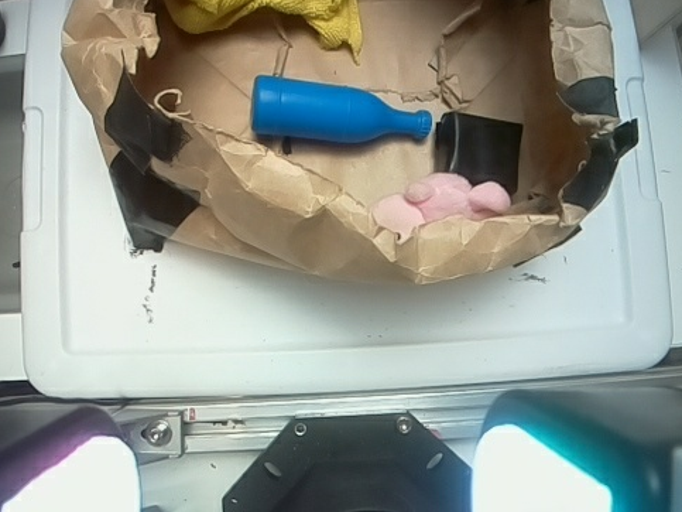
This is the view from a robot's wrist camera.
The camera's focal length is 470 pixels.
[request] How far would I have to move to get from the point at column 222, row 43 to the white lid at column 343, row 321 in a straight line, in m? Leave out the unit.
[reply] 0.200
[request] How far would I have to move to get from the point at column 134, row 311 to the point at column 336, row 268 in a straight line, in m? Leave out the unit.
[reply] 0.155
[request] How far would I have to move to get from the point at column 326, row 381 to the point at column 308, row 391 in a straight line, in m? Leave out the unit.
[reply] 0.013
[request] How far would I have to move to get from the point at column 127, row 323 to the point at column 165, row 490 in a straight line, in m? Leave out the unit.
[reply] 0.108
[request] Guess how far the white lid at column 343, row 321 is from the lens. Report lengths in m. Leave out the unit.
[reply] 0.294
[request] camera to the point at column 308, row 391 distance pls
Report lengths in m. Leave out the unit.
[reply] 0.288
